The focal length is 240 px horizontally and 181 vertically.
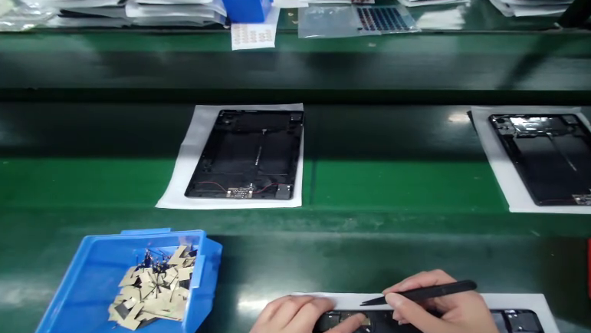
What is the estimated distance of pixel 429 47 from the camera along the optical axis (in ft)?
2.69

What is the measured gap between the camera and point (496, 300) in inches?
8.37

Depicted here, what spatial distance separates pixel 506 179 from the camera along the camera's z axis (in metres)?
0.33

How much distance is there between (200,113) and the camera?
51.1 centimetres

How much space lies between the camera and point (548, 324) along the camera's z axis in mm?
188

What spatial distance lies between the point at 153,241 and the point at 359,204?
0.28 meters

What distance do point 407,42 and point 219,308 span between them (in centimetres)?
102.9

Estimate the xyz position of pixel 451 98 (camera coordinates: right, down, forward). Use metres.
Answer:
(0.815, -0.455, 1.251)

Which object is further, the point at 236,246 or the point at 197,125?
the point at 197,125

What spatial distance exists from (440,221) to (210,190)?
335 millimetres

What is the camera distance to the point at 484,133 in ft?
1.31

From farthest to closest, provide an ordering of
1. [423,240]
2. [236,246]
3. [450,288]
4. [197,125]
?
[197,125] > [236,246] > [423,240] > [450,288]

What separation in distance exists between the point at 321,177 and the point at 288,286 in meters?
0.21

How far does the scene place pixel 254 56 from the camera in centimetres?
83.4

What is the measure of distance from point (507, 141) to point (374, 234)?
325 millimetres

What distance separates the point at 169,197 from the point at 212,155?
0.376 feet

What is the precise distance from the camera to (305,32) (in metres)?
0.68

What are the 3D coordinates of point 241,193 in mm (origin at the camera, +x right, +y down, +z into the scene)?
(-77, 56, 369)

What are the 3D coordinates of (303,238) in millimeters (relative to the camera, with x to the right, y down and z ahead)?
(11, 124, 300)

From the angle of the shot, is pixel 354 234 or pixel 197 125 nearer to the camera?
pixel 354 234

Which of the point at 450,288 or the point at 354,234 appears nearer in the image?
the point at 450,288

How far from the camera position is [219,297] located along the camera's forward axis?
26.2 centimetres

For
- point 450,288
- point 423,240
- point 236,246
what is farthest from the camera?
point 236,246
